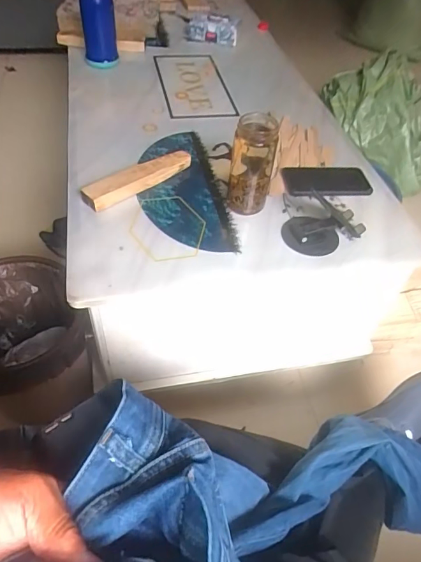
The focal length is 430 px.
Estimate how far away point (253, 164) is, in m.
0.668
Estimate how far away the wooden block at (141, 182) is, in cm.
75.7
